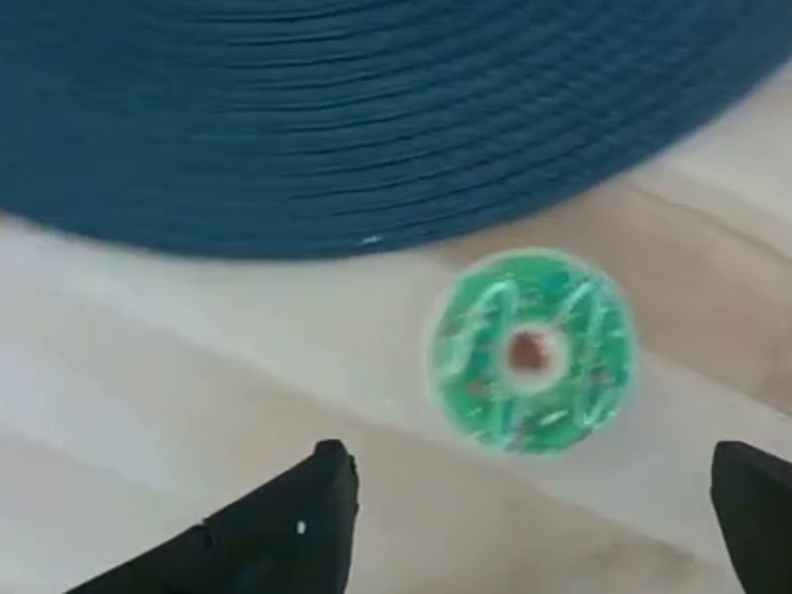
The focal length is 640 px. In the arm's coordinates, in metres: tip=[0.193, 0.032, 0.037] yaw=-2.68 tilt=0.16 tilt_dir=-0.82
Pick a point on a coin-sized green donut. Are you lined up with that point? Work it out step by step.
Coin-sized green donut: at (532, 353)
Spot straight below the gripper: (533, 416)
Error right in the image ≈ -0.001 m
Error up in the image ≈ 0.014 m
Image right, in the arm's axes = (cos(yaw), sin(yaw)) = (cos(-2.68), sin(-2.68)) = (-0.895, -0.445)
Image up, in the arm's axes = (-sin(yaw), cos(yaw)) = (0.445, -0.895)
Move = error right × image right + error up × image up = -0.001 × (-0.895, -0.445) + 0.014 × (0.445, -0.895) = (0.007, -0.012) m
New position = tip + move = (0.193, 0.032) + (0.007, -0.012) = (0.200, 0.020) m
Length of the move = √(0.007² + (-0.012)²) = 0.014 m
Lined up (within 0.02 m)? 0.014 < 0.02, so yes
